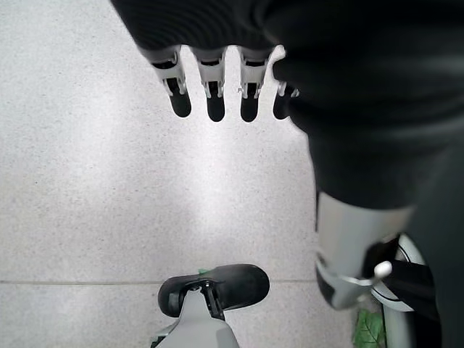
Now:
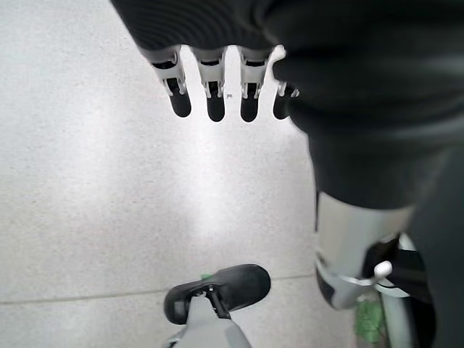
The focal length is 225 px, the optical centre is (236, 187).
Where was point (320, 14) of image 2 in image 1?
on the gripper
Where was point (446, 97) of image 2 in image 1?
on the gripper
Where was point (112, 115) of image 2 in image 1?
[120, 100]
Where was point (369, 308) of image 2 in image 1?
[369, 319]
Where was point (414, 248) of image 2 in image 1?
[423, 261]
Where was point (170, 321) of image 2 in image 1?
[163, 313]
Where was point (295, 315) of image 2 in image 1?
[291, 319]
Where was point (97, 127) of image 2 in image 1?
[104, 112]
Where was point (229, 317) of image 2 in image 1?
[222, 317]
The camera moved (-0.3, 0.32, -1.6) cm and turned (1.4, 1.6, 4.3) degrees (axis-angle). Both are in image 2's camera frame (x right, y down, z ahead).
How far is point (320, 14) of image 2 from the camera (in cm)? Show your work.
In image 1: it moves with the camera, so can't triangulate
Depth ≈ 4.7 cm
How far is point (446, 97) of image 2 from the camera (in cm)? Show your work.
In image 1: it moves with the camera, so can't triangulate
Depth ≈ 4.9 cm
